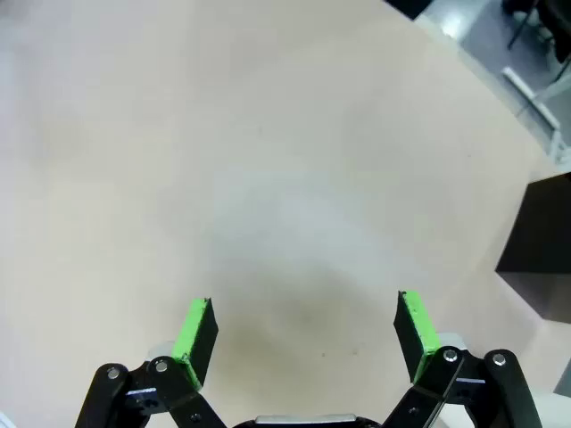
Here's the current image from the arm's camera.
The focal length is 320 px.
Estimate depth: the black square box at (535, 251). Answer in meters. roughly 0.227m
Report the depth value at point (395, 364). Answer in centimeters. roughly 25.1cm
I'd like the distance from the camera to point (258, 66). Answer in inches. roughly 10.2in
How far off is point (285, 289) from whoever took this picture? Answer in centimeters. roughly 24.6cm
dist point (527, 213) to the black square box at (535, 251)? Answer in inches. roughly 2.1in
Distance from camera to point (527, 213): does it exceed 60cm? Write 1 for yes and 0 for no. 0
